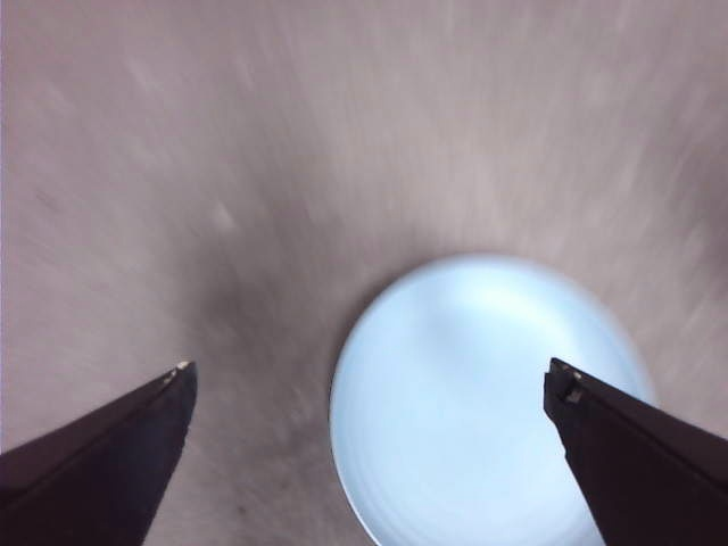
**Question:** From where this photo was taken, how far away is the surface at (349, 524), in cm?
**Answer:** 31 cm

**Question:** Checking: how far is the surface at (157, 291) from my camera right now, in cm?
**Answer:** 35 cm

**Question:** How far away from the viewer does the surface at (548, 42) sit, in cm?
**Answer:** 42 cm

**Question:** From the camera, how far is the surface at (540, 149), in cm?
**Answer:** 39 cm

